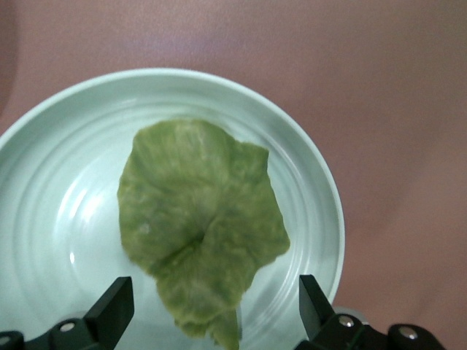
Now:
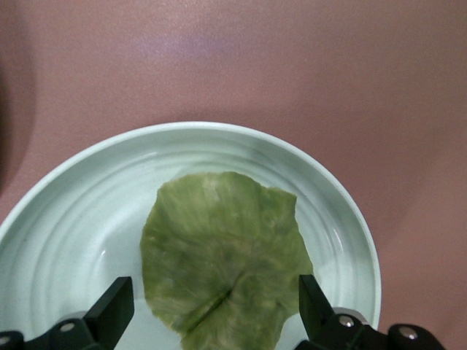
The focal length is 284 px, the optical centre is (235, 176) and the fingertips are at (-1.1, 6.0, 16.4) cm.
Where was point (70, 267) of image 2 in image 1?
[52, 211]
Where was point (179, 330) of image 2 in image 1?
[154, 274]
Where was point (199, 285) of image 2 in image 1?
[173, 230]
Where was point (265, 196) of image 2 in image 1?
[238, 149]
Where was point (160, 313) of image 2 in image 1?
[137, 259]
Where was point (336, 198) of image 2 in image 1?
[306, 154]
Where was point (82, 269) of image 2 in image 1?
[63, 214]
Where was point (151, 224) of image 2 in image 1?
[127, 174]
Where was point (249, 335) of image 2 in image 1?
[220, 277]
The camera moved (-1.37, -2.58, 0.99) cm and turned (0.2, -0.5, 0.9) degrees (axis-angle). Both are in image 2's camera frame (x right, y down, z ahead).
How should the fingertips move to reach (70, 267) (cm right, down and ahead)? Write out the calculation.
Same point in image 1: (52, 211)
Lens distortion: small
With the camera's turn undone = (52, 211) rotated by (-0.2, 0.5, -0.9) degrees = (56, 215)
Shift in y = 215 - 267 = -52 px
Pixels from centre = 215 - 176 = 39 px
Depth = (focal length * move down - pixels from centre * move ahead) / shift = (284 * (-2.58) - 39 * 0.99) / (-52) = (-732.72 - 38.61) / (-52) = -771.33 / (-52) = 14.8 cm
Right of the camera ~ -8.7 cm
Down from the camera ~ 4.9 cm
Offset = (right, down, depth) - fingertips = (-8.7, 4.9, 14.8) - (-1.1, 6.0, 16.4) = (-7.6, -1.1, -1.6) cm
Is that point where the fingertips would close? no
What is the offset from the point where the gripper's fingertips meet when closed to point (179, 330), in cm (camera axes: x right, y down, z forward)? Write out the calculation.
Same point in image 1: (154, 274)
Lens distortion: small
With the camera's turn undone = (154, 274) rotated by (-0.2, 0.5, -0.9) degrees = (158, 276)
Shift in y = 276 - 330 = -54 px
Pixels from centre = 276 - 176 = 100 px
Depth = (focal length * move down - pixels from centre * move ahead) / shift = (284 * (-2.58) - 100 * 0.99) / (-54) = (-732.72 - 99) / (-54) = -831.72 / (-54) = 15.4 cm
Right of the camera ~ -3.1 cm
Down from the camera ~ 8.5 cm
Offset = (right, down, depth) - fingertips = (-3.1, 8.5, 15.4) - (-1.1, 6.0, 16.4) = (-2.0, 2.5, -1.0) cm
Is that point where the fingertips would close? no
